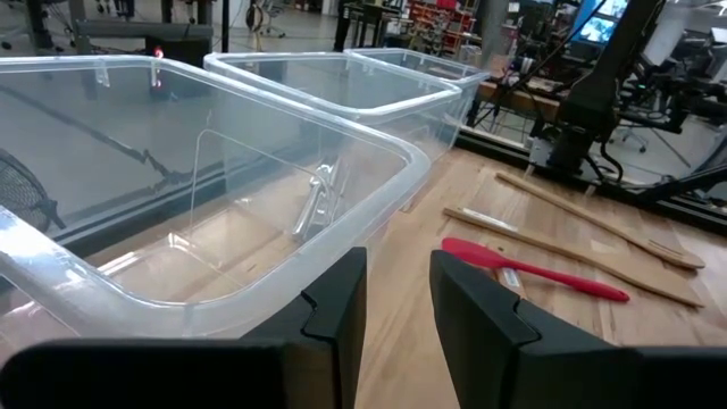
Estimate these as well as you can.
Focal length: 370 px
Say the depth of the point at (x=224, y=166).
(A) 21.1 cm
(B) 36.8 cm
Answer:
B
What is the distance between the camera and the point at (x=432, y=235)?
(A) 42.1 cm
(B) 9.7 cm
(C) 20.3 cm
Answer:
A
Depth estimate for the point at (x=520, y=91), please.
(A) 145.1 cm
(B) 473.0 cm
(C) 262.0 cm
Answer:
A
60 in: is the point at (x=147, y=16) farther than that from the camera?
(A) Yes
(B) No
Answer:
A
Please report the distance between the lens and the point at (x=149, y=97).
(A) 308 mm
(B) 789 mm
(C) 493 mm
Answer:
A
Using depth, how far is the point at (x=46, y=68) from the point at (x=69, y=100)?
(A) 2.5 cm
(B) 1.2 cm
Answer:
A
